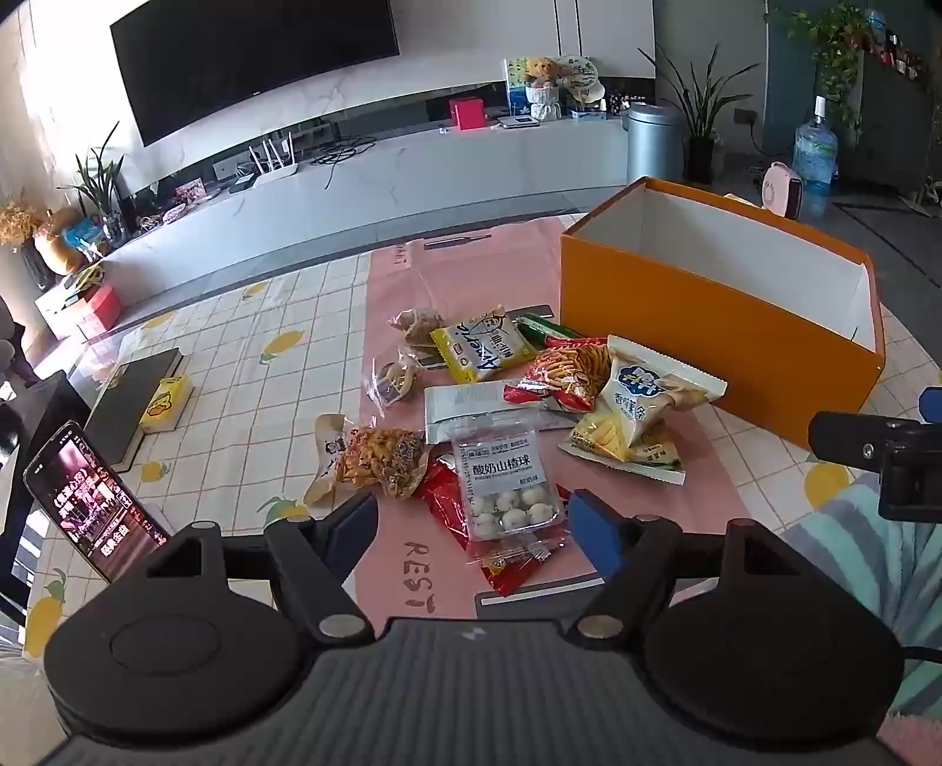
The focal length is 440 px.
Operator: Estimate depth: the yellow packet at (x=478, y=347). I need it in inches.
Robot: 16.3 inches
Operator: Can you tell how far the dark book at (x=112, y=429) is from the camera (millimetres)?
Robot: 420 millimetres
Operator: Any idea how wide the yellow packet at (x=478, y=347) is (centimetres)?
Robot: 7.8 centimetres
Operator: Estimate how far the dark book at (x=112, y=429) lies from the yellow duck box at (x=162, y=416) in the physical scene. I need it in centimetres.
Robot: 10.1 centimetres
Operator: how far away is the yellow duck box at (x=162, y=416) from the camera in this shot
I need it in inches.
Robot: 16.4 inches
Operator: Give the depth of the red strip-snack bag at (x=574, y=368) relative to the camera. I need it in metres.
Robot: 0.335 metres
